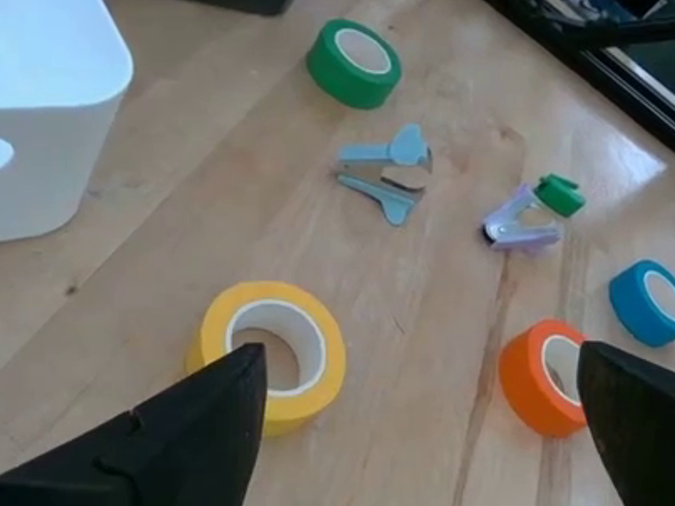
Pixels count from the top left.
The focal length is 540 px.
Trimming the image upward from its lower edge, which of the yellow tape at pixel x=263, y=304 or the green tape at pixel x=353, y=60 is the first to be trimmed off?
The yellow tape.
Which word, left or right, makes 'the yellow tape at pixel x=263, y=304 is not to the ___ of the gripper' true from the camera's view?
Right.
If a radar at the camera scanned the scene, which of the yellow tape at pixel x=263, y=304 or the green tape at pixel x=353, y=60 would give the shorter echo delay?
The yellow tape.
First claim: the yellow tape at pixel x=263, y=304 is not nearer the camera than the green tape at pixel x=353, y=60. Second claim: the green tape at pixel x=353, y=60 is not nearer the camera than the yellow tape at pixel x=263, y=304. Which is mistaken, the first claim or the second claim?
The first claim.
